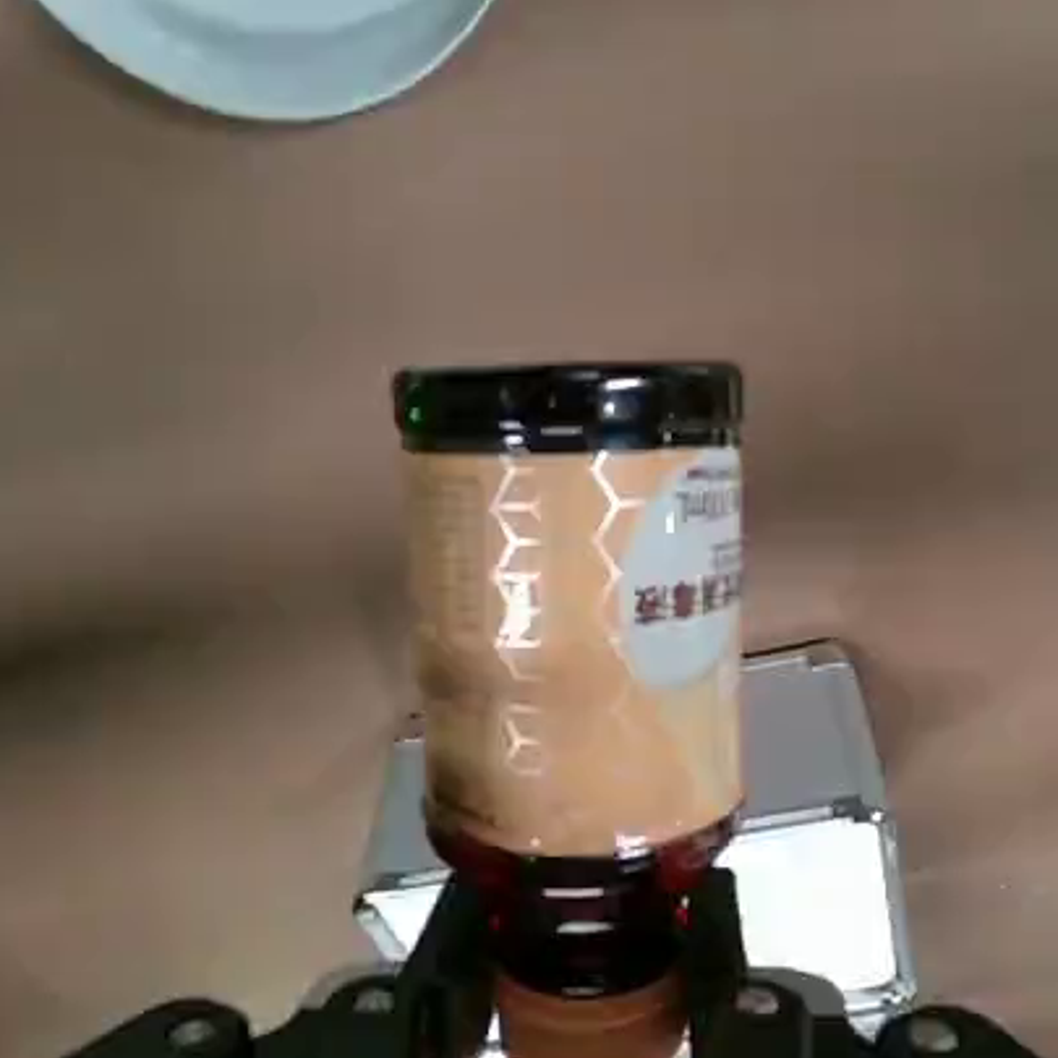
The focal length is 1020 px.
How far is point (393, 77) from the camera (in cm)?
34.2
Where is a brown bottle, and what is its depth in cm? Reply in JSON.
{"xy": [573, 489], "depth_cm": 11.1}
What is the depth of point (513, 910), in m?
0.127
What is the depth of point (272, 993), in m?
0.727
